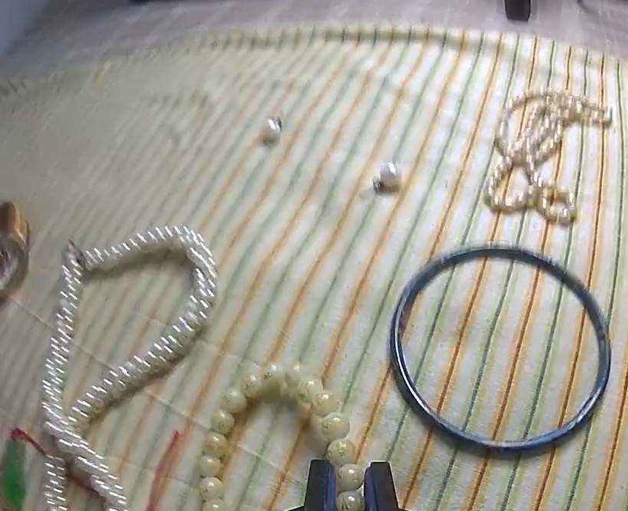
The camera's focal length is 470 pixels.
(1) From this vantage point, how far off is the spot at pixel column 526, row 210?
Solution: 16.2 centimeters
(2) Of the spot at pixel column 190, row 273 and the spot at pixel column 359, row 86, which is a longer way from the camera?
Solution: the spot at pixel column 359, row 86
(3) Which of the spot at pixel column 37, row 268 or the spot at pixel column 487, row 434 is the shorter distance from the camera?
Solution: the spot at pixel column 487, row 434
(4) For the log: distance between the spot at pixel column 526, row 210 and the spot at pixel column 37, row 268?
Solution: 22.4 centimeters
